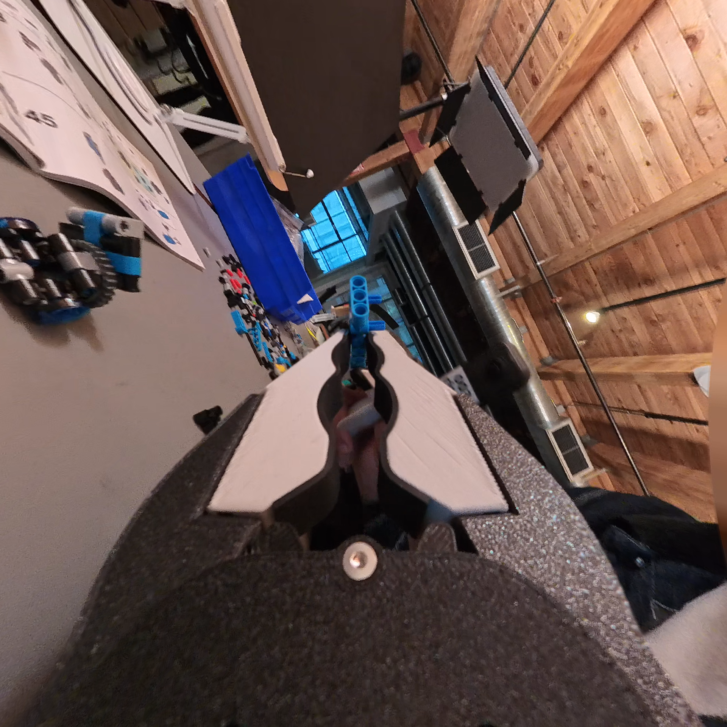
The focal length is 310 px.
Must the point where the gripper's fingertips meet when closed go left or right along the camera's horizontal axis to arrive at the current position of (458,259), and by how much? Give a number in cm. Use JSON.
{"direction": "right", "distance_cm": 119.3}

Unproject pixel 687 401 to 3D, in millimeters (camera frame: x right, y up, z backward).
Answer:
(2874, -335, -2709)

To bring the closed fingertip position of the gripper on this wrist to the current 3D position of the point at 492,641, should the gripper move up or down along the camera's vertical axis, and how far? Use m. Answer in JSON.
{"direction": "down", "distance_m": 0.054}

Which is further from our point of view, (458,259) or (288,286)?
(458,259)

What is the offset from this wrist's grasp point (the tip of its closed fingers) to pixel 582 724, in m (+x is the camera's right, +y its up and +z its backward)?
(0.026, -0.058, 0.116)

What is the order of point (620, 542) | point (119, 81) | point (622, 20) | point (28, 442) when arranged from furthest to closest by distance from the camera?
point (622, 20), point (119, 81), point (620, 542), point (28, 442)

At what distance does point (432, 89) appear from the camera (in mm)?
3979

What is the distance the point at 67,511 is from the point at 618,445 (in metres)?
4.785

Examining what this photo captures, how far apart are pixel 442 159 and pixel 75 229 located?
1037mm

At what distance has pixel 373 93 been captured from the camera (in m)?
0.508

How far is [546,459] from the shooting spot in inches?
146.85

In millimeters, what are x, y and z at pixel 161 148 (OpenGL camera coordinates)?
(-262, 278, -395)

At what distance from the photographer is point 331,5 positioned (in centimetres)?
36.0

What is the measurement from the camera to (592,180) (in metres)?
2.695

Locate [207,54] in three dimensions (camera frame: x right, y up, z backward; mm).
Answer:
(-832, 1644, -1624)

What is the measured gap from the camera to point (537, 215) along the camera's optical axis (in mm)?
3389

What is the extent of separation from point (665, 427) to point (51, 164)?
169.39 inches

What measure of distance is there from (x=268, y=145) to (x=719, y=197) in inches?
114.34

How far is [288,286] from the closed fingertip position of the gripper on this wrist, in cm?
45.5

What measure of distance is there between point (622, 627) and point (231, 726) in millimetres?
57

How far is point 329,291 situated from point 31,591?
373.0cm

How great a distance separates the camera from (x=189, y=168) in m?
0.515

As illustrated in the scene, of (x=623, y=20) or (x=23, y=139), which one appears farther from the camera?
(x=623, y=20)

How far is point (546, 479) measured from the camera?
0.070 metres

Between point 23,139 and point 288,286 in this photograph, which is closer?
point 23,139

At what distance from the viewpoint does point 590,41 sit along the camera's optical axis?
1.968 m

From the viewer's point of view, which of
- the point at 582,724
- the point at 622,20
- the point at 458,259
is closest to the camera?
the point at 582,724
